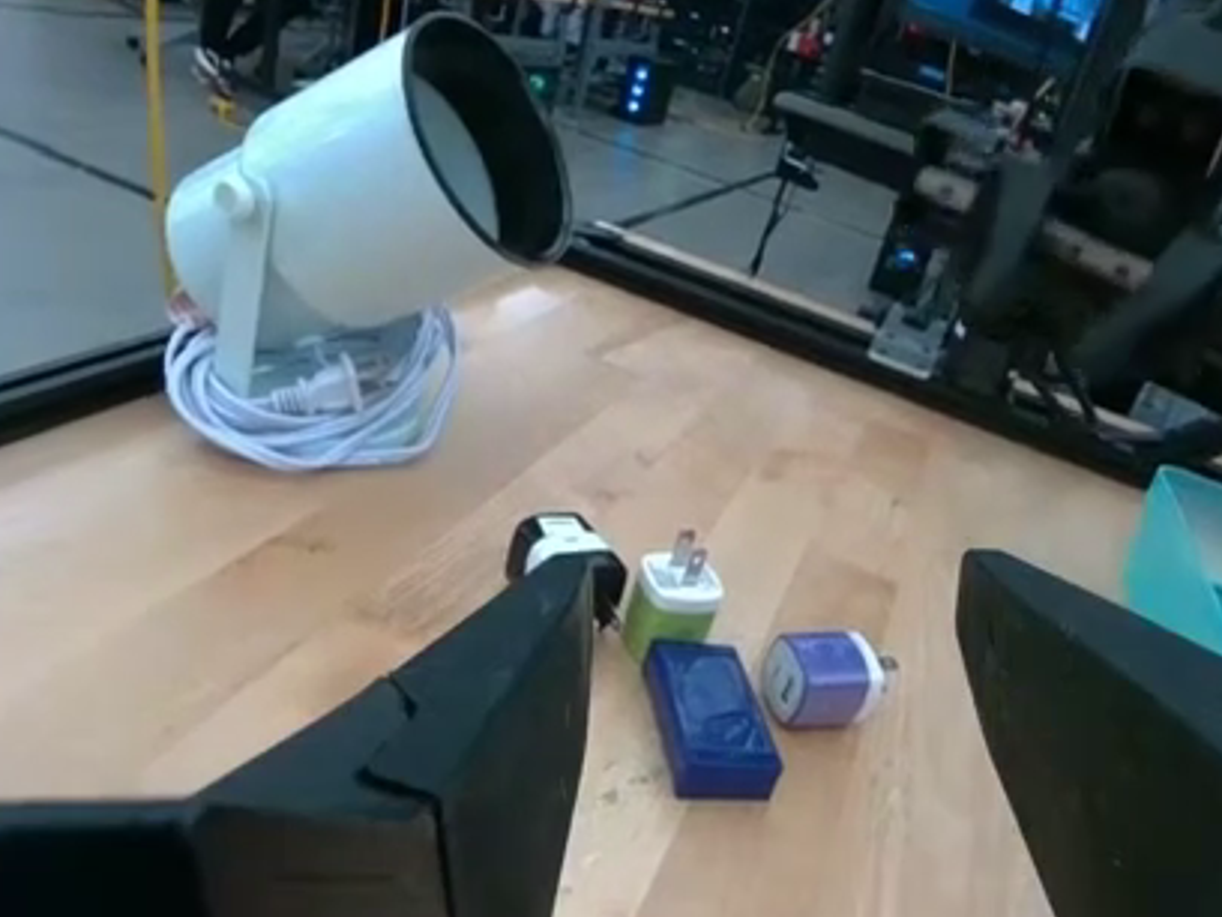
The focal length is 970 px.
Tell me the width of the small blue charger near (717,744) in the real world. 3.7cm.
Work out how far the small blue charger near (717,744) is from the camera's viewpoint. 32.1cm.
